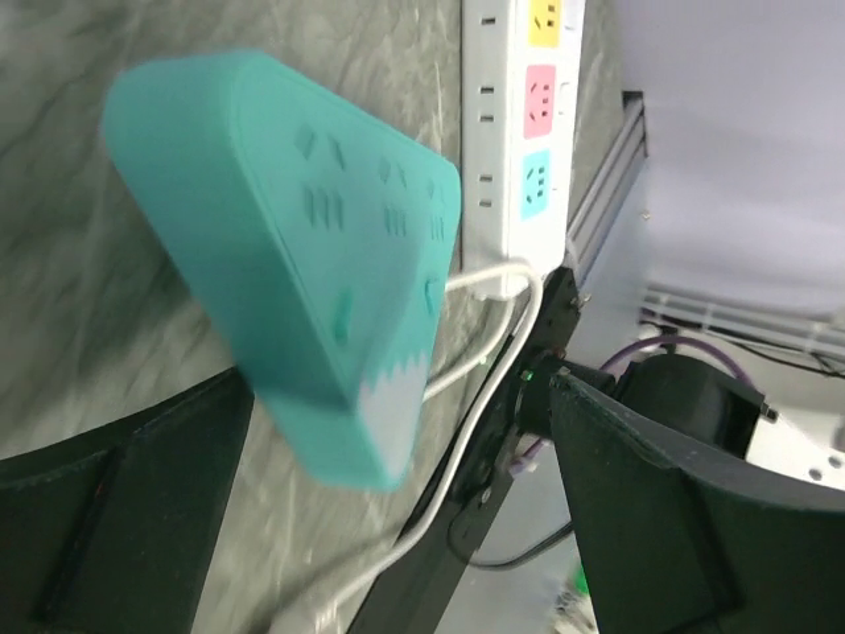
The lateral shift required before the jaws line up with the socket near column 292, row 225 is 2.0cm to the left.
